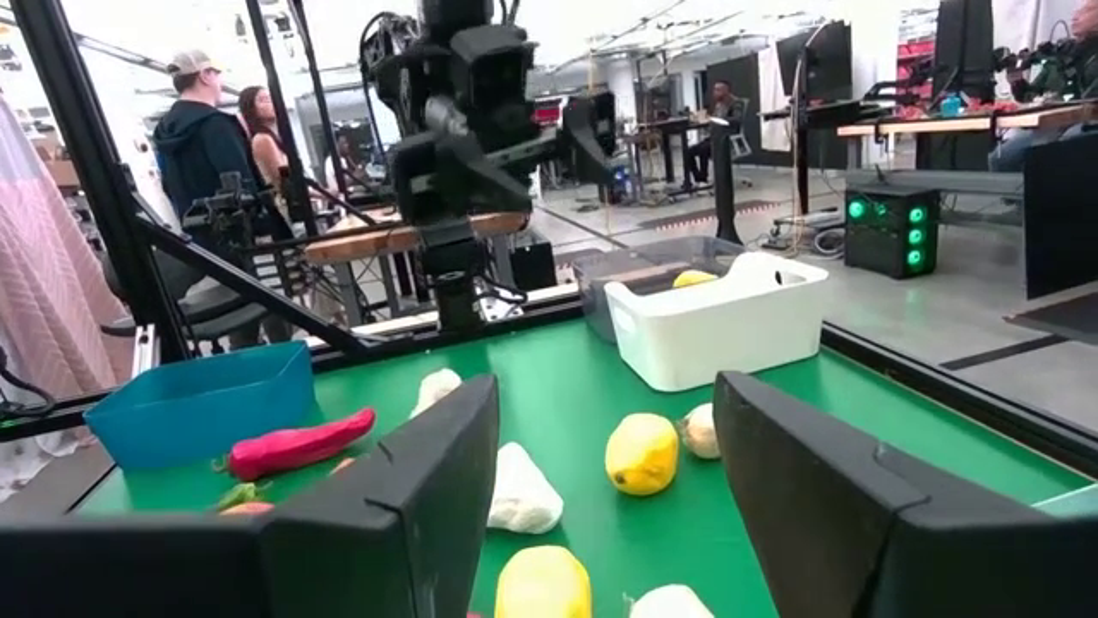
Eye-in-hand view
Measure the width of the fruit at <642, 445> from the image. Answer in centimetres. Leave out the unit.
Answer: 4.9
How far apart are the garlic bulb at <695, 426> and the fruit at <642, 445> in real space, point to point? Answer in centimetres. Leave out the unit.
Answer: 5.6
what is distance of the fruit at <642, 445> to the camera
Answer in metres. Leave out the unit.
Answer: 0.384
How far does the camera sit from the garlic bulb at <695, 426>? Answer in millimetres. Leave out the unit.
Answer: 417
